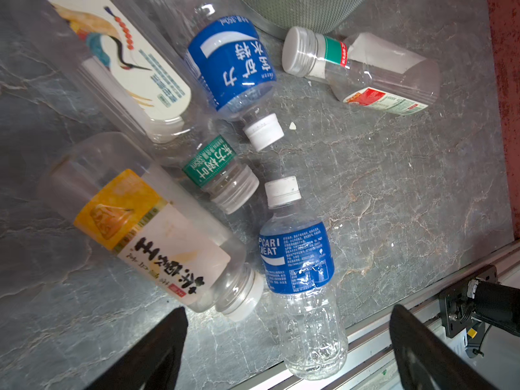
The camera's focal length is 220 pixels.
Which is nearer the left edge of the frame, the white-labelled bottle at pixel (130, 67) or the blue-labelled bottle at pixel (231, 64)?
the white-labelled bottle
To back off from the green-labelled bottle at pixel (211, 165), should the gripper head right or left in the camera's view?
right
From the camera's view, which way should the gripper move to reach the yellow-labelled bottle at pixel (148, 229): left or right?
left
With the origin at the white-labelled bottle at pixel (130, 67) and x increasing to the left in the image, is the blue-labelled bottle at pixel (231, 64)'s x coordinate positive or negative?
negative
